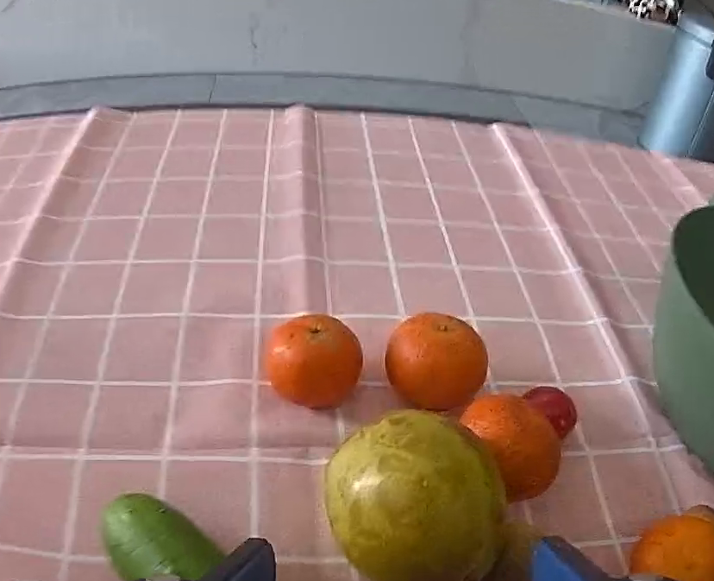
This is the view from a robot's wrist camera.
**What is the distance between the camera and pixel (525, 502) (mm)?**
Around 258 millimeters

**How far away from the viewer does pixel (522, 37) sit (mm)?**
Around 1597 millimeters

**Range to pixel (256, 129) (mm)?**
Around 491 millimeters

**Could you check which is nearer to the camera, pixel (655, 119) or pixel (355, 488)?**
Pixel (355, 488)

